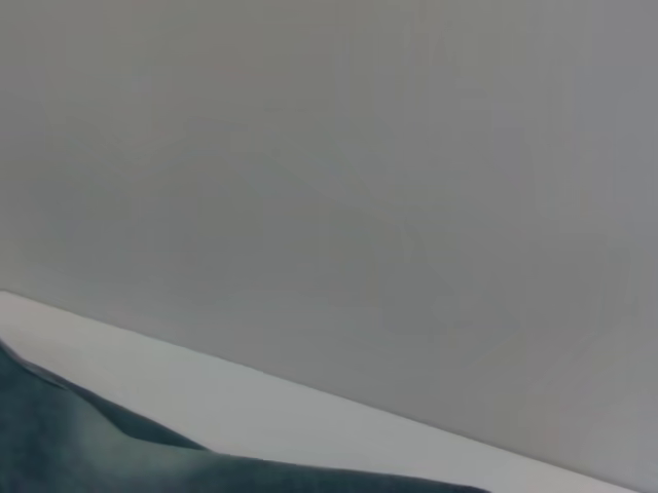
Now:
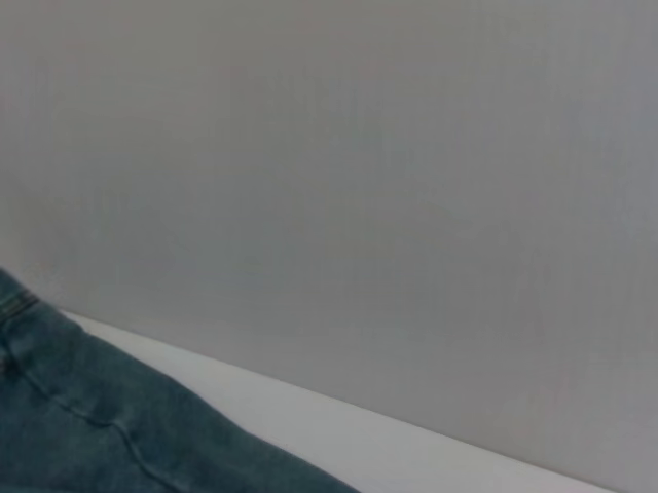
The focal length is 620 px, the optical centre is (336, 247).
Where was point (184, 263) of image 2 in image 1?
[105, 245]
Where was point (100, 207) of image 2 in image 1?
[20, 189]
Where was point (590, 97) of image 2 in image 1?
[476, 84]
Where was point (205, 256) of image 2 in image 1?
[125, 238]
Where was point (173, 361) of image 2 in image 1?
[96, 342]
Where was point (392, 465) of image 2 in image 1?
[304, 438]
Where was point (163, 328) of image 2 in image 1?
[88, 310]
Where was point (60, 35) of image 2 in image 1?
out of view
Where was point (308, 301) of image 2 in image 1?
[227, 282]
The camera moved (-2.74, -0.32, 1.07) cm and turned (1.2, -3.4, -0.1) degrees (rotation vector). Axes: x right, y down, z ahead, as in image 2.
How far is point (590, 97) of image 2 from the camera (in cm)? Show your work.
Match in image 1: (476, 84)
Lens distortion: small
Without the rotation = (476, 84) rotated by (-1.2, 3.4, 0.1) degrees = (515, 96)
Parallax in x = 515 - 590 = -75 px
Pixels from centre = 515 - 336 = 179 px
Depth = (focal length × move right - pixels from centre × move ahead) / parallax = (620 × (-2.74) - 179 × 1.07) / (-75) = (-1698.8 - 191.53) / (-75) = -1890.33 / (-75) = 25.2 cm
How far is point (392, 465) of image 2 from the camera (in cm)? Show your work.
Match in image 1: (304, 438)
Lens distortion: small
Without the rotation = (304, 438) rotated by (-1.2, 3.4, 0.1) degrees = (340, 452)
Parallax in x = 340 - 392 = -52 px
Pixels from centre = 340 - 336 = 4 px
Depth = (focal length × move right - pixels from centre × move ahead) / parallax = (620 × (-2.74) - 4 × 1.07) / (-52) = (-1698.8 - 4.28) / (-52) = -1703.08 / (-52) = 32.8 cm
